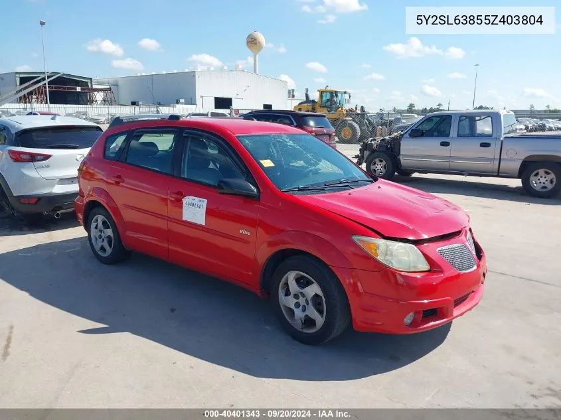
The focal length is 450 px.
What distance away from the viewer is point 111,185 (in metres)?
5.09

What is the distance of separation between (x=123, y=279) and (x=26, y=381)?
6.24 ft

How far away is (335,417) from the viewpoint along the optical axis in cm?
274

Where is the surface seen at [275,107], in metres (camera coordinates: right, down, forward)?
(-0.72, -13.95, 61.38)

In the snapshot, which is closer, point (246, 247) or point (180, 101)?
point (246, 247)

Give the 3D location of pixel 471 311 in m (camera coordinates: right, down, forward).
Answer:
(1.77, 0.94, 4.20)

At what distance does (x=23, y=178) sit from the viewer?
21.5 ft

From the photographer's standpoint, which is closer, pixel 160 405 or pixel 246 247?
pixel 160 405

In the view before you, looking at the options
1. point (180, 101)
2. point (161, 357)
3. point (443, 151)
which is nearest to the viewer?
point (161, 357)

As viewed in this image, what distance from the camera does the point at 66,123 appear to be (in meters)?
7.23

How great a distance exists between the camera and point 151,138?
491 centimetres

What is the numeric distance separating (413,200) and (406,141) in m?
7.98

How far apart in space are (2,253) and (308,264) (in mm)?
4479

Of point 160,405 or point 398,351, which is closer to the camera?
point 160,405

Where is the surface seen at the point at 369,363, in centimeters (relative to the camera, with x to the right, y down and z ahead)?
(65, 113, 333)

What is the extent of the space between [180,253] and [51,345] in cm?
134

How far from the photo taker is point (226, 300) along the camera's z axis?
4402 millimetres

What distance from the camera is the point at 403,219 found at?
3.44m

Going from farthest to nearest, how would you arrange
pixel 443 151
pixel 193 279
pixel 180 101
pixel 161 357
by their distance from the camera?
pixel 180 101 → pixel 443 151 → pixel 193 279 → pixel 161 357

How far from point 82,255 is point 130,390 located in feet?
10.5

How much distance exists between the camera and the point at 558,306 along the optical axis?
432cm

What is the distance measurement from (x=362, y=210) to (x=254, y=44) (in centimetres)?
5774

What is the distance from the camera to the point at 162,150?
15.4 feet
